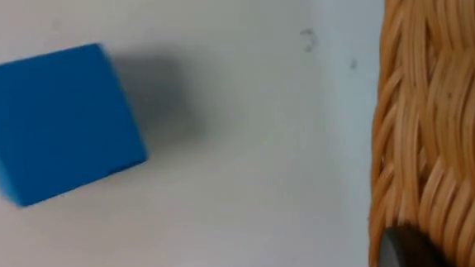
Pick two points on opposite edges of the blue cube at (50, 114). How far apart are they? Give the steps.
Actual span ≈ 5.0 cm
Opposite edges: (30, 58), (78, 187)
Span in pixels = sqrt((78 - 30)^2 + (187 - 58)^2) = 138 px
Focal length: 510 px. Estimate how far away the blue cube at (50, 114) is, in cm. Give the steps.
Distance from the camera = focal length * actual span / span in pixels = 510 * 5.0 / 138 = 18.5 cm
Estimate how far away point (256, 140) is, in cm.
29.4
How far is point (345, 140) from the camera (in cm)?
33.2
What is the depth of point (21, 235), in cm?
22.4
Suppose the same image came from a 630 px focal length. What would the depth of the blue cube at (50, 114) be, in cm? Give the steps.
Distance from the camera = focal length * actual span / span in pixels = 630 * 5.0 / 138 = 22.8 cm
